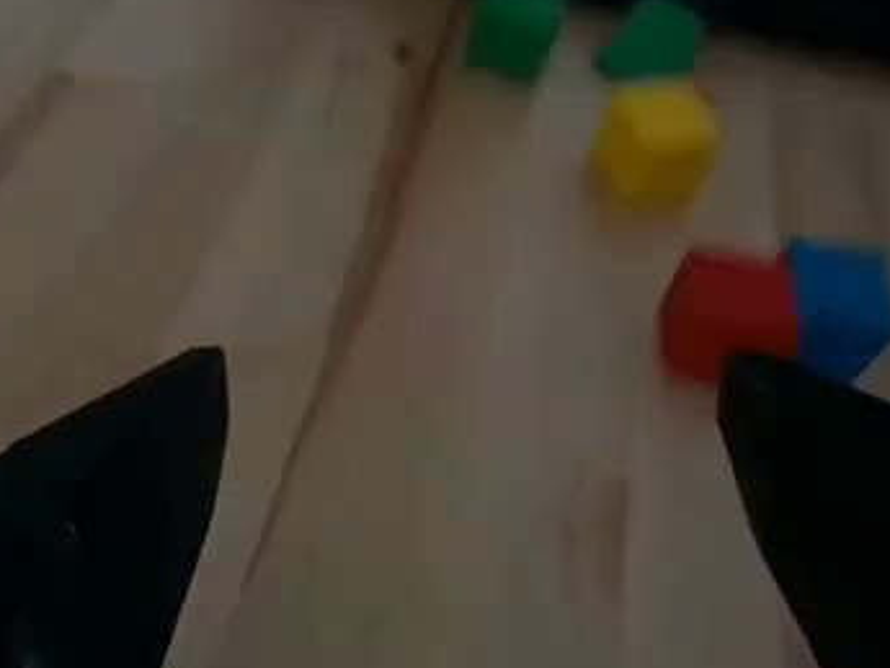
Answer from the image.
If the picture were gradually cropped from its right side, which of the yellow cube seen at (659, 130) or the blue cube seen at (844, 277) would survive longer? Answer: the yellow cube
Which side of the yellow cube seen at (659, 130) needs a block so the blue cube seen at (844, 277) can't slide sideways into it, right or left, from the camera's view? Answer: right
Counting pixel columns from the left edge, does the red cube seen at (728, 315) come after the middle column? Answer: yes
